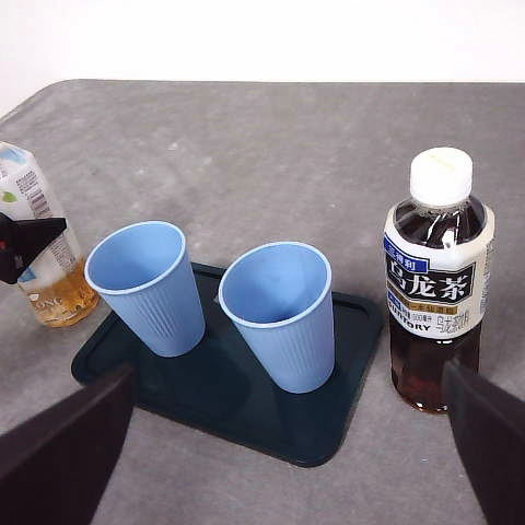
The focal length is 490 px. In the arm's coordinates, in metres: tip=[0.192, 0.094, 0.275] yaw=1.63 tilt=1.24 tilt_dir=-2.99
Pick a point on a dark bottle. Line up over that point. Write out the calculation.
Dark bottle: at (435, 284)
Spot straight below the gripper: below the picture
Error right in the picture ≈ 0.058 m
Error up in the picture ≈ 0.125 m
Picture right, in the arm's axes = (cos(yaw), sin(yaw)) = (cos(1.63), sin(1.63)) = (-0.059, 0.998)
Picture up, in the arm's axes = (-sin(yaw), cos(yaw)) = (-0.998, -0.059)
Move = error right × picture right + error up × picture up = 0.058 × (-0.059, 0.998) + 0.125 × (-0.998, -0.059) = (-0.128, 0.051) m
New position = tip + move = (0.192, 0.094) + (-0.128, 0.051) = (0.064, 0.145) m
Distance to move = √((-0.128)² + 0.051²) = 0.138 m
Lined up before the move (within 0.02 m)? 0.138 ≥ 0.02, so no
